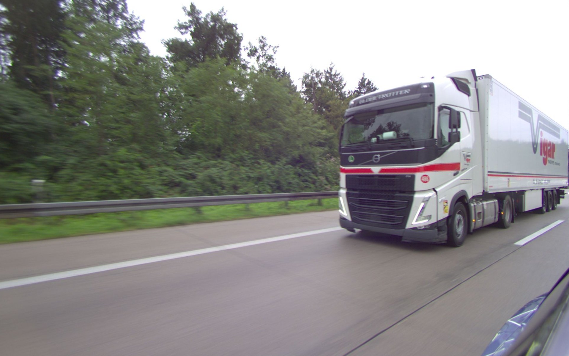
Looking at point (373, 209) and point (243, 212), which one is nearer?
point (373, 209)

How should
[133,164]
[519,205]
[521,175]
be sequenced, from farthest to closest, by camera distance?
[133,164]
[519,205]
[521,175]

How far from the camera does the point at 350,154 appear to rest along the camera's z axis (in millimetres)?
7317

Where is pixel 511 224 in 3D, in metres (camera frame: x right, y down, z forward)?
(6.80, 1.35, 8.94)

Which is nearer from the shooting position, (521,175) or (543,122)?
(521,175)

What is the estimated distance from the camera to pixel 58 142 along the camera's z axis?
13.5 meters

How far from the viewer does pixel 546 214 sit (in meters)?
12.0

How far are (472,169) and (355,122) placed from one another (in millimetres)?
2887

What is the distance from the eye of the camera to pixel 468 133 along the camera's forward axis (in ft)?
22.4

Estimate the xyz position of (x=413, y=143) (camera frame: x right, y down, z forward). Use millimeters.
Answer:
(2658, -691, 6099)

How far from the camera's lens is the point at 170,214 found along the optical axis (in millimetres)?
9930

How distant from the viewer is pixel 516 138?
902cm

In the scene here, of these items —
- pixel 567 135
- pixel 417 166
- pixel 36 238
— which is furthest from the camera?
pixel 567 135

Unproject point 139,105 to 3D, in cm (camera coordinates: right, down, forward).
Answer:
(-764, -368, 1541)

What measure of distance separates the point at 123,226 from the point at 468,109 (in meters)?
9.07

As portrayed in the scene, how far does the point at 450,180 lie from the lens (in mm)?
6143

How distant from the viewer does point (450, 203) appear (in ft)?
19.9

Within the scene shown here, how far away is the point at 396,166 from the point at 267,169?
12170 millimetres

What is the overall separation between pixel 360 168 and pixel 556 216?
9567 mm

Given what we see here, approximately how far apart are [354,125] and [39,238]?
7848mm

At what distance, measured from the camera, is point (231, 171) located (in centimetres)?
1696

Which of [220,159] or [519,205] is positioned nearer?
[519,205]

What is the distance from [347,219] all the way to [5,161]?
12.8 meters
